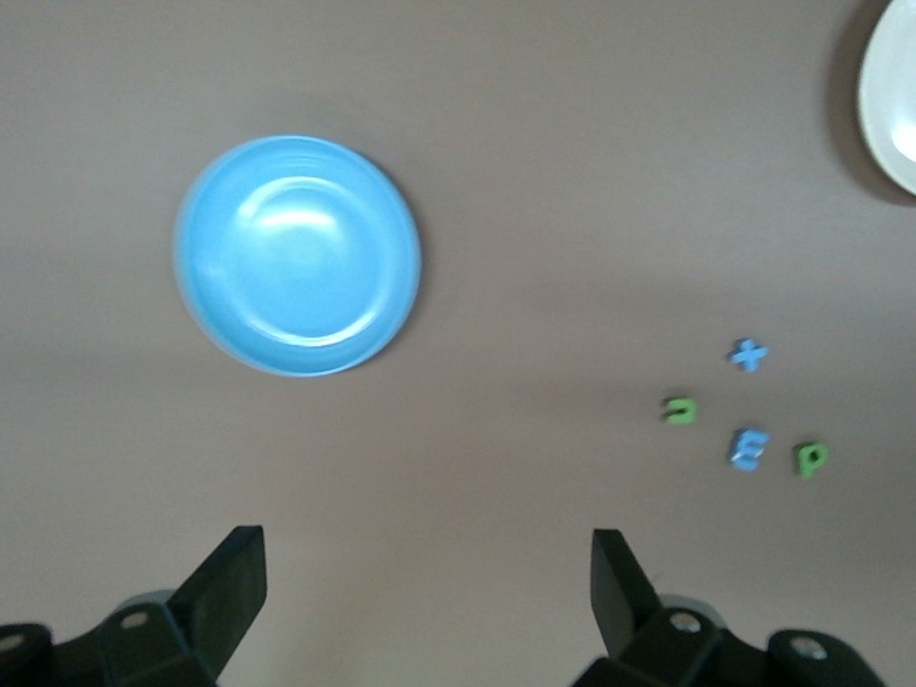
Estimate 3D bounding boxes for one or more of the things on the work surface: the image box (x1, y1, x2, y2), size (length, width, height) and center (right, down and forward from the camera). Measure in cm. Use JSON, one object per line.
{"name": "blue plate", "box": [175, 136, 421, 376], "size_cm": [19.7, 19.4, 2.3], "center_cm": [-13.3, -7.1, 47.5]}

